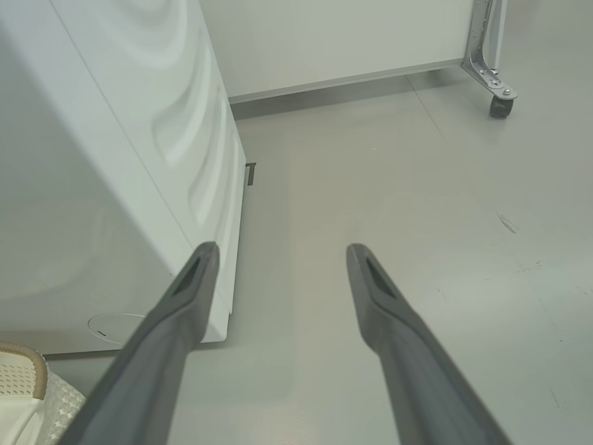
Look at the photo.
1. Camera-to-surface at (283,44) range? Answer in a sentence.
The camera sees the surface at (283,44) at a depth of 0.764 m.
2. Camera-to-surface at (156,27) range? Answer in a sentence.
The camera sees the surface at (156,27) at a depth of 0.344 m.
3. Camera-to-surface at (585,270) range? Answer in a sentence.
The camera sees the surface at (585,270) at a depth of 0.503 m.
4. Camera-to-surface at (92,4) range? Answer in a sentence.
The camera sees the surface at (92,4) at a depth of 0.232 m.
